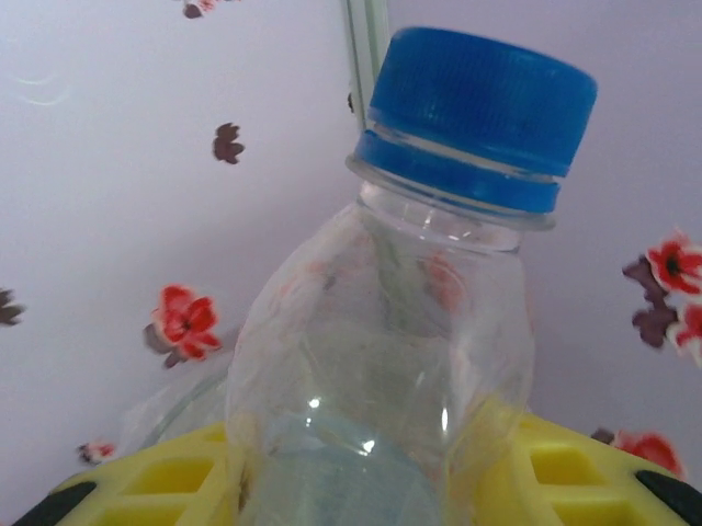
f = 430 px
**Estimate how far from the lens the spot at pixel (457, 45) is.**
Around 71 mm.

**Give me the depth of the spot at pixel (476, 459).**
69 mm, roughly.

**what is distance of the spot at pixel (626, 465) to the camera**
64 mm or so.

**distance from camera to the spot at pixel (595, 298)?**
I'd estimate 348 mm.

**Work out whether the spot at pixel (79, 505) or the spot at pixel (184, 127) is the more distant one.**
The spot at pixel (184, 127) is farther.

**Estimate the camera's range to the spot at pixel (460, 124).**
I'd say 74 mm.

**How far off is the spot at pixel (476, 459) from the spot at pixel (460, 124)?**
About 56 mm, straight-line.

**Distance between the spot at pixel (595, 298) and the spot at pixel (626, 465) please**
Roughly 325 mm in a straight line.

